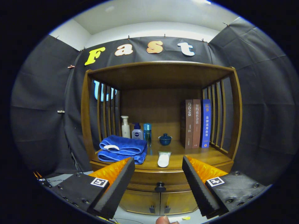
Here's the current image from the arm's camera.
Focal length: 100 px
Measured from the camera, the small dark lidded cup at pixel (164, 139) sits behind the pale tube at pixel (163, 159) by 18.5 centimeters.
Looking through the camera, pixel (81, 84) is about 102.2 centimeters away.
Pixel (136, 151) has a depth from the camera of 34.3 centimeters.
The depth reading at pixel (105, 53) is 105.0 centimeters.
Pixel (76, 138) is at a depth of 98.5 centimeters.
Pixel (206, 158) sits 30.4 centimeters from the camera.
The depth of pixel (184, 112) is 47.8 centimeters.
